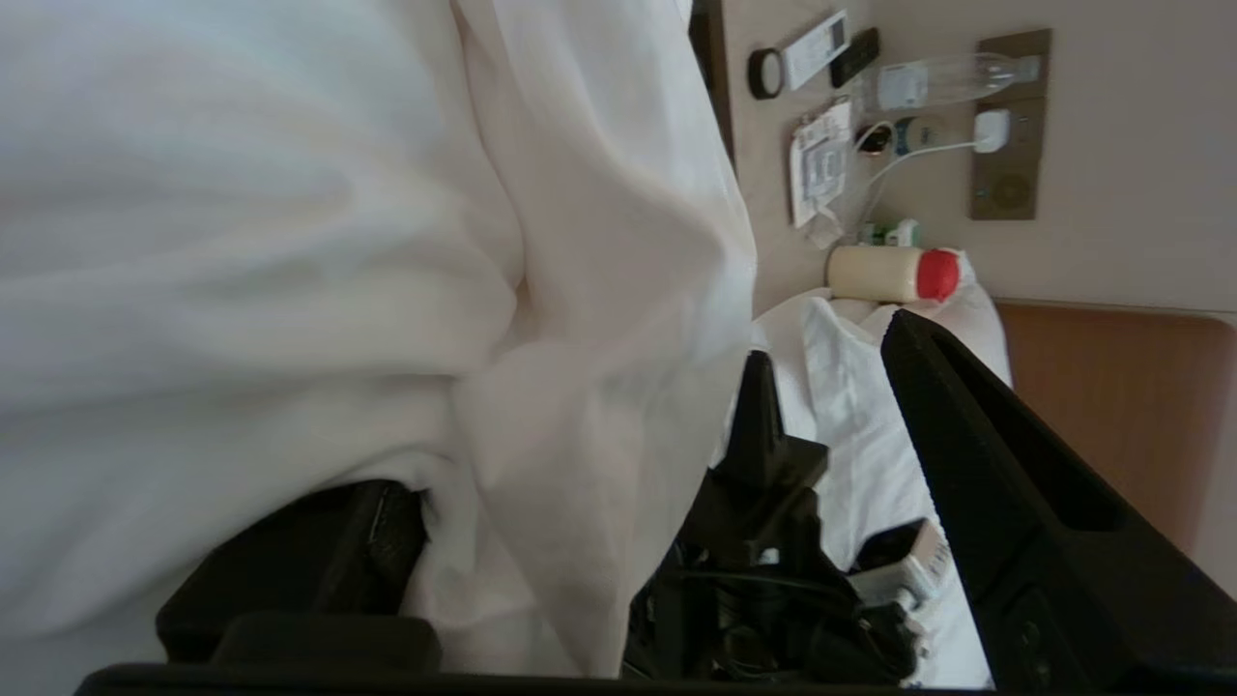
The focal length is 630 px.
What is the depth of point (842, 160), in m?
0.925
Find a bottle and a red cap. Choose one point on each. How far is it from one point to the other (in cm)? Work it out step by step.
Bottle: at (947, 79), depth ≈ 92.5 cm
Red cap: at (938, 275), depth ≈ 89.7 cm
Difference across the image ≈ 29.4 cm
Depth difference = 92.5 − 89.7 = 2.8 cm
Straight-line distance = √(difference across the image² + depth difference²) = √(29.4² + 2.8²) = 29.5 cm
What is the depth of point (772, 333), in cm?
79.6
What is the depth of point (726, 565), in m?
0.334
